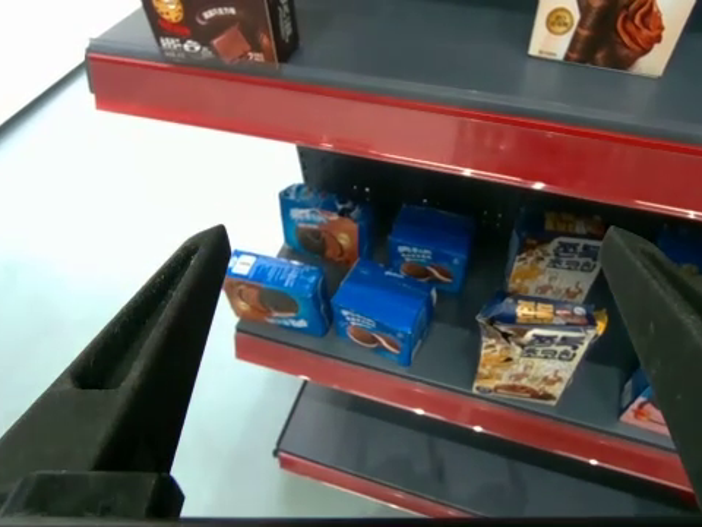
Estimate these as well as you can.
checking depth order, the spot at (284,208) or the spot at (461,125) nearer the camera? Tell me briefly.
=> Closer: the spot at (461,125)
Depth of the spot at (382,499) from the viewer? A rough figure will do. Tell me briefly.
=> Around 957 mm.
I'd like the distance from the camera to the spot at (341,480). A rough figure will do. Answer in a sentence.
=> It's about 977 mm away.
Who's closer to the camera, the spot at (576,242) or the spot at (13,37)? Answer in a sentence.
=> The closer one is the spot at (576,242).
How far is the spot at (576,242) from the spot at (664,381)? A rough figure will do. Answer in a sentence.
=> They're about 493 mm apart.
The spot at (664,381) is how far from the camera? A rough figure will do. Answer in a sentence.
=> I'd say 97 mm.
